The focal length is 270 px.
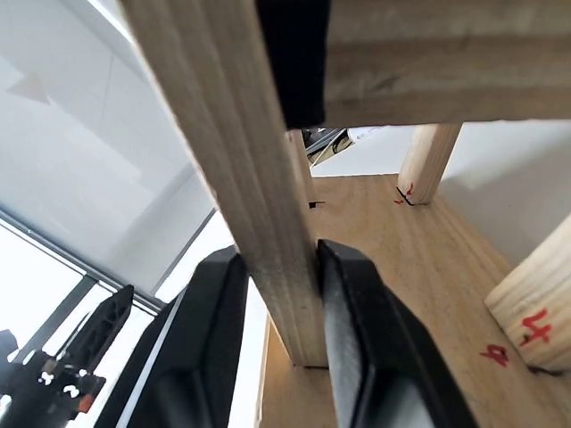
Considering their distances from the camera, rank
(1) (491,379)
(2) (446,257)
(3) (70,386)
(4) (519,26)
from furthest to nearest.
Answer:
(3) (70,386)
(2) (446,257)
(1) (491,379)
(4) (519,26)

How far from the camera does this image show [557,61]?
5.3 cm

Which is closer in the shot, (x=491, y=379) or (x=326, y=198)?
(x=491, y=379)

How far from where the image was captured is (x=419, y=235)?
0.625 ft

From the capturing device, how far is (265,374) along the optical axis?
0.424ft

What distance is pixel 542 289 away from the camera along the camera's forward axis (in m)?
0.112

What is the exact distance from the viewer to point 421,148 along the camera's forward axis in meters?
0.205

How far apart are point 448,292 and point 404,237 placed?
0.170 feet

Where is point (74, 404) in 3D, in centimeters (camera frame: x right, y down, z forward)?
(-16.7, 13.9, 21.2)

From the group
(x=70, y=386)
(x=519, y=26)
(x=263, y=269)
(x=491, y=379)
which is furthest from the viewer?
(x=70, y=386)

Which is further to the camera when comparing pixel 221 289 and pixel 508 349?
pixel 508 349

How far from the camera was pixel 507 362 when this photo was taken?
11.7 cm

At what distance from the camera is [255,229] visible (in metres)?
0.075

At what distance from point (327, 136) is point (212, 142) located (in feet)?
1.987

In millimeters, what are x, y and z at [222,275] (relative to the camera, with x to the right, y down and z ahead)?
(-17, 13, 75)

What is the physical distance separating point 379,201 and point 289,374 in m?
0.164

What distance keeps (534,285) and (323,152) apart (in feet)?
1.814

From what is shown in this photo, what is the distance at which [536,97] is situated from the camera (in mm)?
58

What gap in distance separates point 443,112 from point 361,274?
0.141 ft

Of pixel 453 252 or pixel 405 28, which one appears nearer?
pixel 405 28

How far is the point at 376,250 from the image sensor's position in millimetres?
182

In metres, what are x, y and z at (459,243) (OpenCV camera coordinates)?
(0.115, 0.009, 0.179)

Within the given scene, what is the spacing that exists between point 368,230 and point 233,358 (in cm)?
15.1
